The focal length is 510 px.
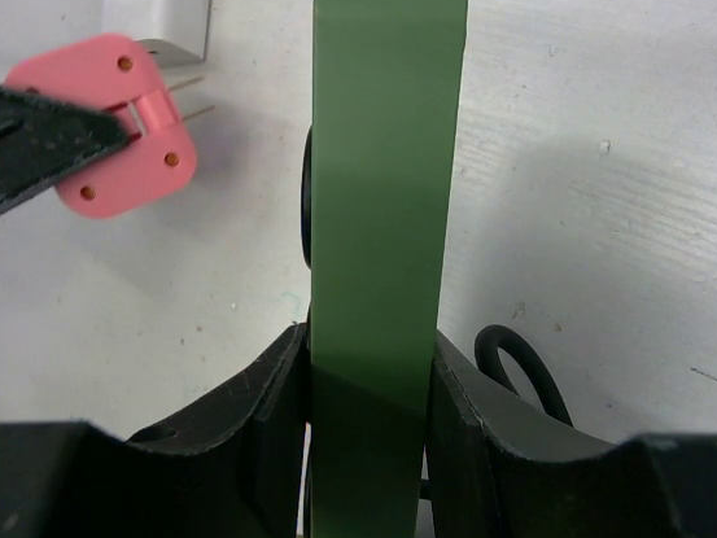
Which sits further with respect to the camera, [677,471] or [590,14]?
[590,14]

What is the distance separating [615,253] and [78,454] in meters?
0.176

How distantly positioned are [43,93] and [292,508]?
179 millimetres

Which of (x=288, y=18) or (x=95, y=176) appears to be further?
(x=288, y=18)

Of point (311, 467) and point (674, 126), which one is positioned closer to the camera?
point (311, 467)

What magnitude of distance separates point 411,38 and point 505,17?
126mm

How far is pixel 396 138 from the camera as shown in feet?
0.317

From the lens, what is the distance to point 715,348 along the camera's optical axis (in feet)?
0.518

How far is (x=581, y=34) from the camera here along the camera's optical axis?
0.592ft

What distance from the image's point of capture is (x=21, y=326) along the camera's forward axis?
370mm

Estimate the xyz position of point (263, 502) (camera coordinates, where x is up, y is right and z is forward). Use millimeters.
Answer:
(-37, -15, 80)

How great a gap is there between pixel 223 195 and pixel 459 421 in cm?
21.3

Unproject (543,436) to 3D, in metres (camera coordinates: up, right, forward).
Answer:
(-0.024, 0.026, 0.071)

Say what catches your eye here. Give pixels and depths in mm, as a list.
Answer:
- green socket strip [387, 154]: 98 mm

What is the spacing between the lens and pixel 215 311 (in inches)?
10.62

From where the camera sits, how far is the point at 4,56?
1.265ft

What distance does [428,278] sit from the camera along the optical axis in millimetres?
106

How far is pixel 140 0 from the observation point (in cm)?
25.7
